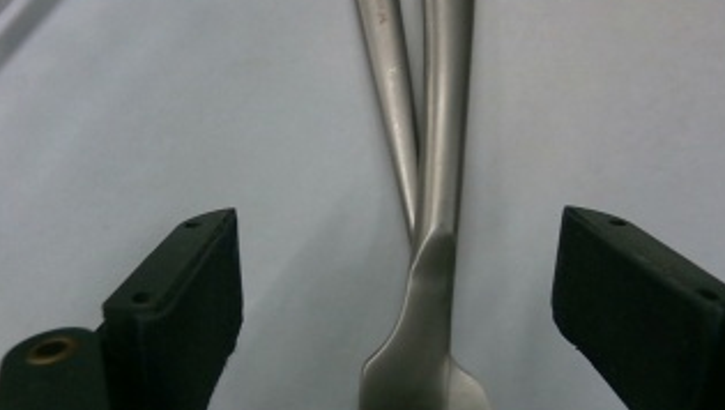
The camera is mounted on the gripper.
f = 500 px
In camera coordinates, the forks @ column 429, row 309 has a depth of 5.2 in.
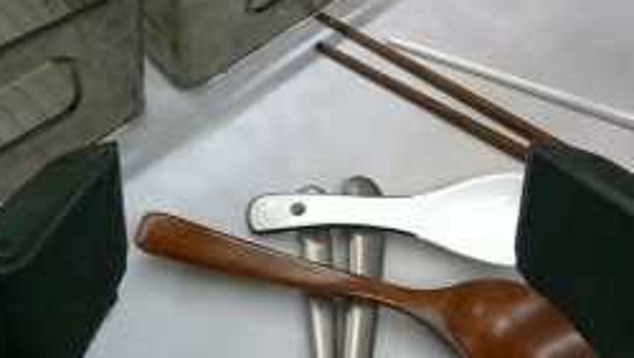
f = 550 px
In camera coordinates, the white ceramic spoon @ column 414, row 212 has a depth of 9.2 in.
